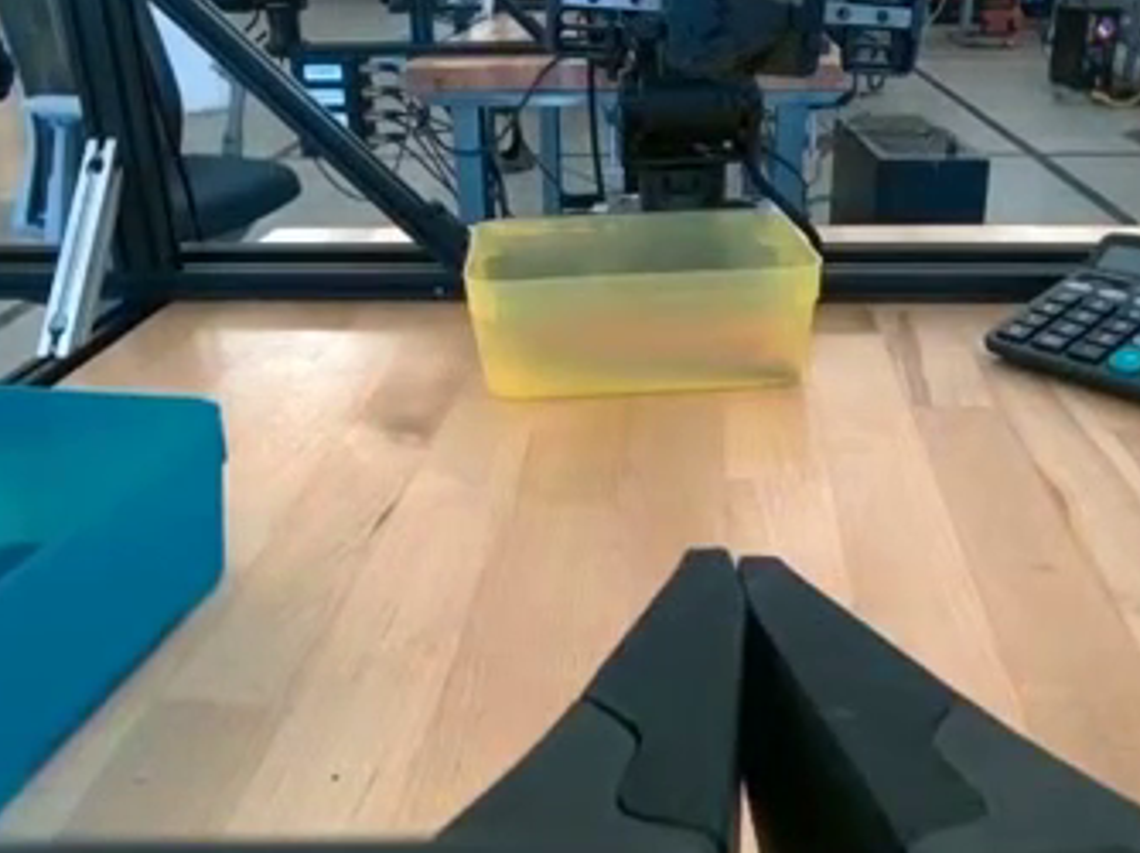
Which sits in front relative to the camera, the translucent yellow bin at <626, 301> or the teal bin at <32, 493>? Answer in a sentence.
Of the two, the translucent yellow bin at <626, 301> and the teal bin at <32, 493>, the one nearest the camera is the teal bin.

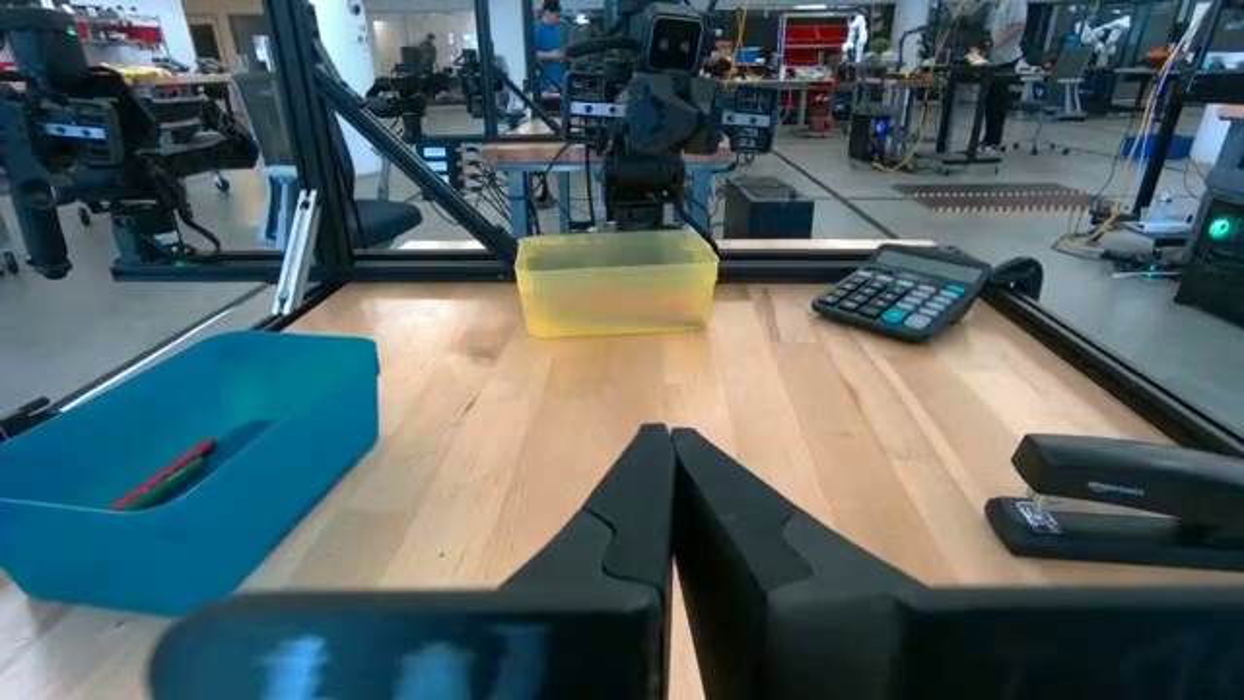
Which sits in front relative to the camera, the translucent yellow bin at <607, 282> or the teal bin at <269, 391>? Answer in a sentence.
Of the two, the translucent yellow bin at <607, 282> and the teal bin at <269, 391>, the one nearest the camera is the teal bin.

